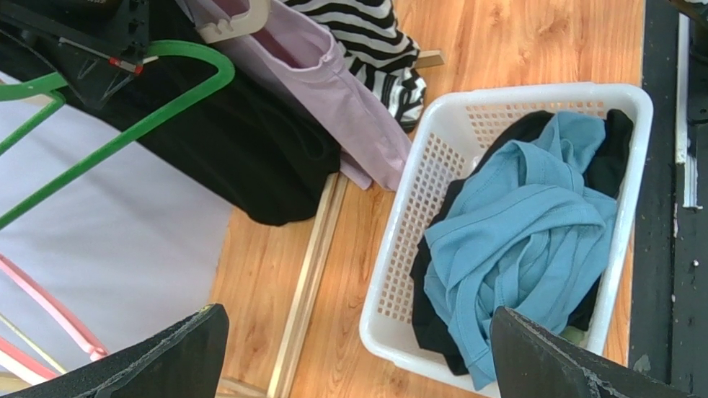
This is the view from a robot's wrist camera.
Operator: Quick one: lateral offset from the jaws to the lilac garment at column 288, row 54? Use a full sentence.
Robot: In the left-right direction, the lilac garment is displaced from the claw by 73 millimeters left.
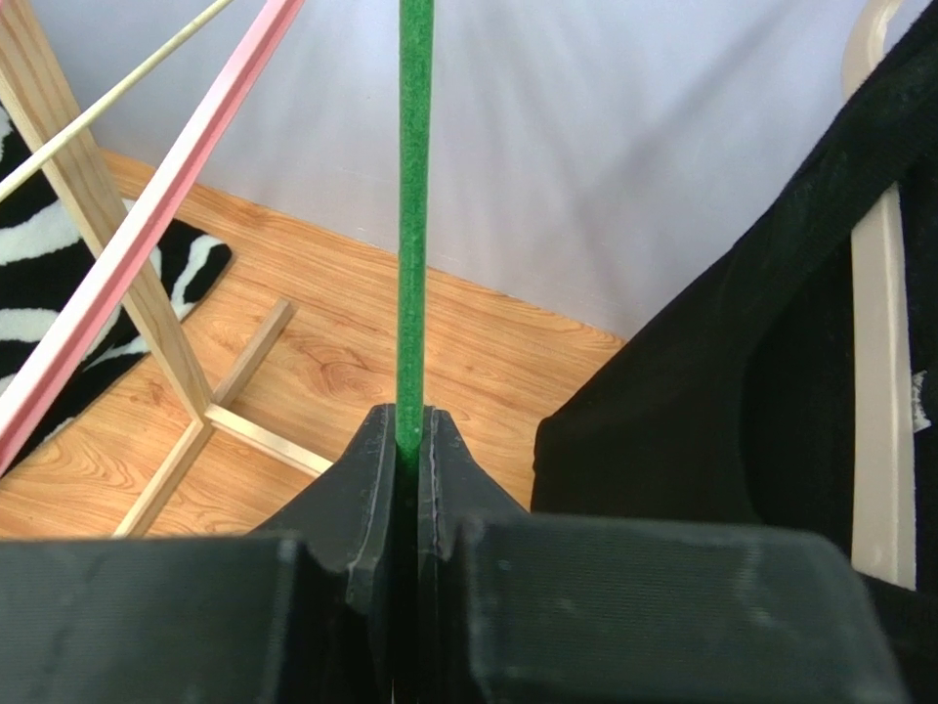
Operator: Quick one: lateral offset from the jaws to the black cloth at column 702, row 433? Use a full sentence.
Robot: In the left-right direction, the black cloth at column 702, row 433 is displaced from the claw by 140 millimeters right.
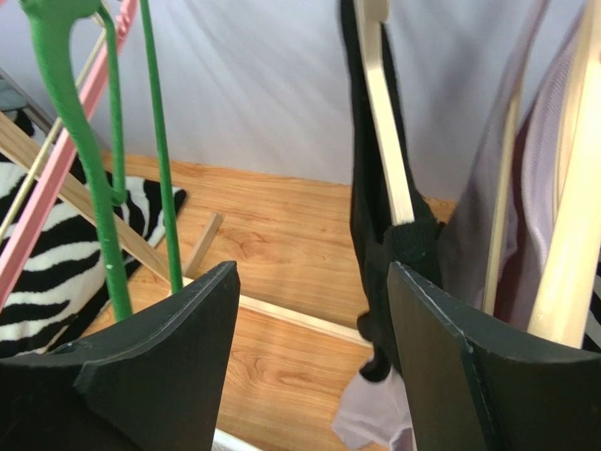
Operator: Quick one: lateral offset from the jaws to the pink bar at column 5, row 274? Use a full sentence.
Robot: In the left-right direction, the pink bar at column 5, row 274 is displaced from the claw by 204 millimeters left.
